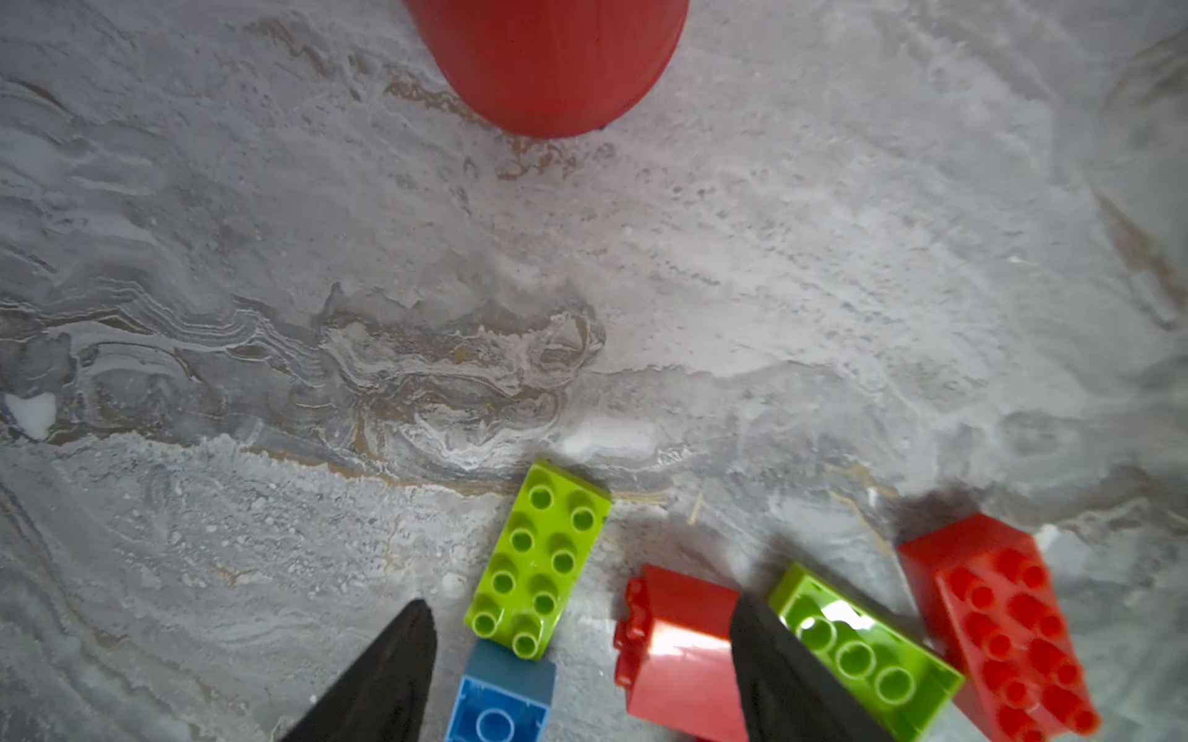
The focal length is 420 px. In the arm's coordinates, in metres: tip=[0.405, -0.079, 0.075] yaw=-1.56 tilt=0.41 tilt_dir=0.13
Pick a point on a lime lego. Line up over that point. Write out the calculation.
Lime lego: at (540, 558)
Spot straight below the gripper: (585, 530)
Offset right in the image ≈ -0.016 m
Offset up in the image ≈ -0.011 m
Image right, in the arm's axes = (cos(yaw), sin(yaw)) = (cos(-1.56), sin(-1.56)) = (0.011, -1.000)
Image up, in the arm's axes = (-sin(yaw), cos(yaw)) = (1.000, 0.011)
Move = offset right * image right + offset up * image up = -0.016 * (0.011, -1.000) + (-0.011) * (1.000, 0.011) = (-0.011, 0.016) m
Goal = tip + move = (0.405, -0.079) + (-0.011, 0.016) = (0.394, -0.063) m
Distance to move = sqrt((-0.011)^2 + 0.016^2) = 0.019 m
Already lined up (within 0.02 m)? 0.019 < 0.02, so yes
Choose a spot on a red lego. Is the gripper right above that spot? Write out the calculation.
Red lego: at (681, 648)
Spot straight below the gripper: (585, 530)
Offset right in the image ≈ 0.031 m
Offset up in the image ≈ -0.028 m
Image right, in the arm's axes = (cos(yaw), sin(yaw)) = (cos(-1.56), sin(-1.56)) = (0.011, -1.000)
Image up, in the arm's axes = (-sin(yaw), cos(yaw)) = (1.000, 0.011)
Move = offset right * image right + offset up * image up = 0.031 * (0.011, -1.000) + (-0.028) * (1.000, 0.011) = (-0.028, -0.031) m
Goal = tip + move = (0.405, -0.079) + (-0.028, -0.031) = (0.377, -0.110) m
Distance to move = sqrt((-0.028)^2 + (-0.031)^2) = 0.042 m
Lined up (within 0.02 m)? 0.042 >= 0.02, so no
